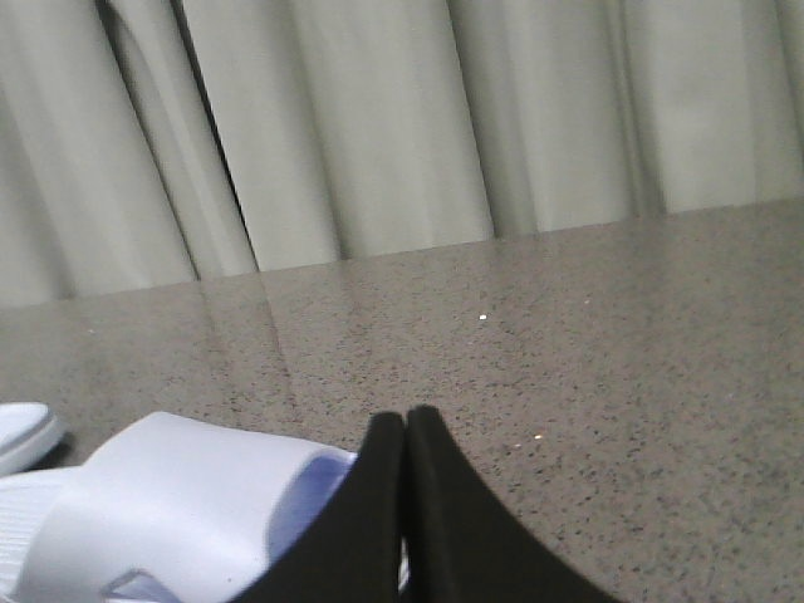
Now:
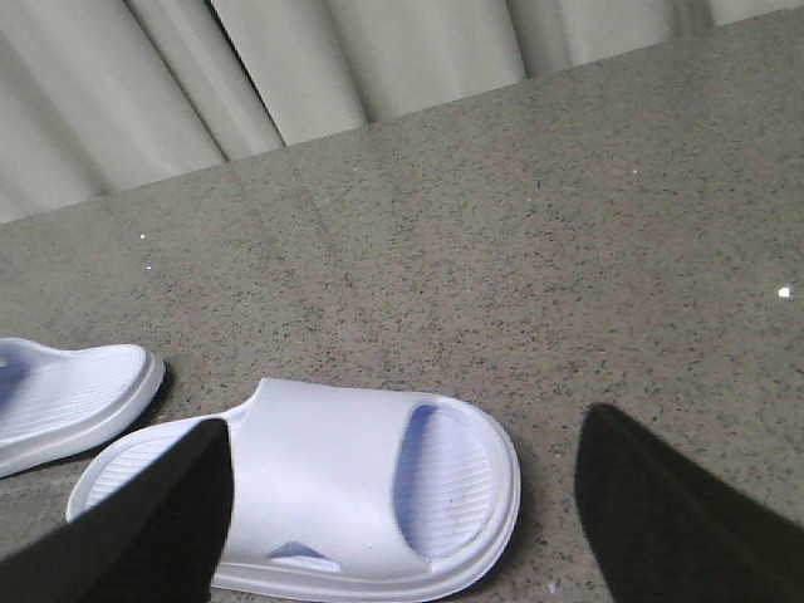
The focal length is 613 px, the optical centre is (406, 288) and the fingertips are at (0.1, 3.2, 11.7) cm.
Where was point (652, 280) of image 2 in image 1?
[596, 382]
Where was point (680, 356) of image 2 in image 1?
[620, 444]
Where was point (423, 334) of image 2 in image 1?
[353, 417]
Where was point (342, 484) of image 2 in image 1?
[212, 510]
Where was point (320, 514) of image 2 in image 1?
[177, 538]
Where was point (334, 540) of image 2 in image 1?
[186, 569]
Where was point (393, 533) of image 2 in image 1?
[261, 564]
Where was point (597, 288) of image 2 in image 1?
[539, 385]
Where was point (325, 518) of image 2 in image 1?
[182, 543]
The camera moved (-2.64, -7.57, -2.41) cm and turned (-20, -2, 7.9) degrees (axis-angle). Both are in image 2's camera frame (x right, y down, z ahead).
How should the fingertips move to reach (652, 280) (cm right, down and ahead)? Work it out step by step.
Same point in image 1: (596, 382)
Lens distortion: small
Corrected for the turn = (596, 382) rotated by (20, 2, -7.9) degrees = (619, 137)
Parallax in y = 137 - 280 = -143 px
Pixels from centre = 137 - 288 = -151 px
Depth = (focal length * move down - pixels from centre * move ahead) / parallax = (613 * (-7.57) - (-151) * (-2.41)) / (-143) = (-4640.41 - 363.91) / (-143) = -5004.32 / (-143) = 35.0 cm
Right of the camera ~ 13.9 cm
Down from the camera ~ -0.4 cm
Offset = (right, down, depth) - fingertips = (13.9, -0.4, 35.0) - (0.1, 3.2, 11.7) = (13.8, -3.6, 23.3) cm
Between the fingers? no
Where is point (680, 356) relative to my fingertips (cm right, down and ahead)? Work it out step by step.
Same point in image 1: (620, 444)
Lens distortion: small
Corrected for the turn = (620, 444) rotated by (20, 2, -7.9) degrees = (645, 196)
Parallax in y = 196 - 356 = -160 px
Pixels from centre = 196 - 288 = -92 px
Depth = (focal length * move down - pixels from centre * move ahead) / parallax = (613 * (-7.57) - (-92) * (-2.41)) / (-160) = (-4640.41 - 221.72) / (-160) = -4862.13 / (-160) = 30.4 cm
Right of the camera ~ 13.4 cm
Down from the camera ~ 3.3 cm
Offset = (right, down, depth) - fingertips = (13.4, 3.3, 30.4) - (0.1, 3.2, 11.7) = (13.3, 0.1, 18.7) cm
Between the fingers? no
